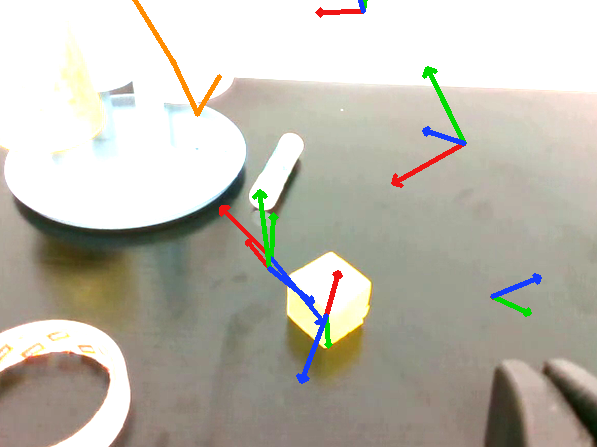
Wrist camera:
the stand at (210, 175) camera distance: 54.3 cm
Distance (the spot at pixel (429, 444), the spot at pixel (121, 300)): 21.9 cm
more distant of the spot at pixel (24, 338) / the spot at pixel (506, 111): the spot at pixel (506, 111)
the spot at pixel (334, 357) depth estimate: 39.6 cm
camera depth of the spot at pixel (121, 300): 42.3 cm
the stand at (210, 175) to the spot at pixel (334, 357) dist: 21.9 cm
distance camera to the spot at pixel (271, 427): 35.2 cm
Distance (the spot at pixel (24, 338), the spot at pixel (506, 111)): 51.9 cm
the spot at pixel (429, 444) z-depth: 35.3 cm
